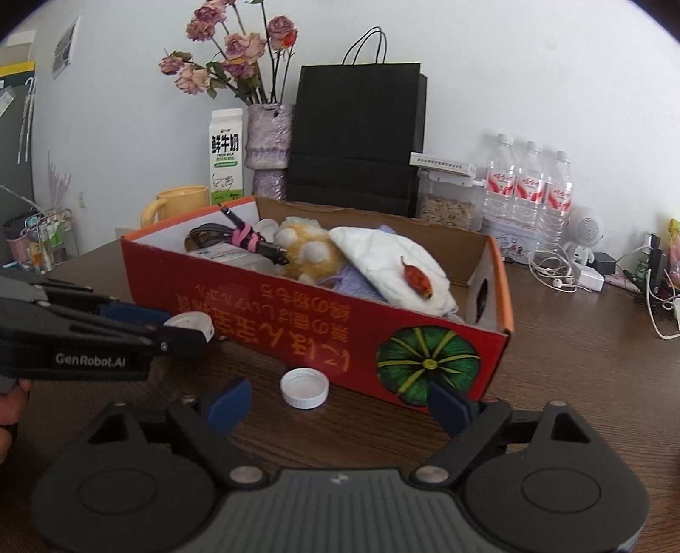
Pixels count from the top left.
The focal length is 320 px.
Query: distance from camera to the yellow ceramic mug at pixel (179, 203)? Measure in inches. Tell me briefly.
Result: I'd estimate 17.2 inches.
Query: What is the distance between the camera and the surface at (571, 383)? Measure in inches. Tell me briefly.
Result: The camera is 8.5 inches from the surface at (571, 383).
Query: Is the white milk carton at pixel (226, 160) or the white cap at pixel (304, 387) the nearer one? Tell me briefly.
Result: The white cap is closer to the camera.
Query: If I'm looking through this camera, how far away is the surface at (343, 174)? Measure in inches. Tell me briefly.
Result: Its depth is about 22.3 inches.
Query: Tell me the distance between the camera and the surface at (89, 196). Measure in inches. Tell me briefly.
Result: The surface at (89, 196) sits about 43.9 inches away.
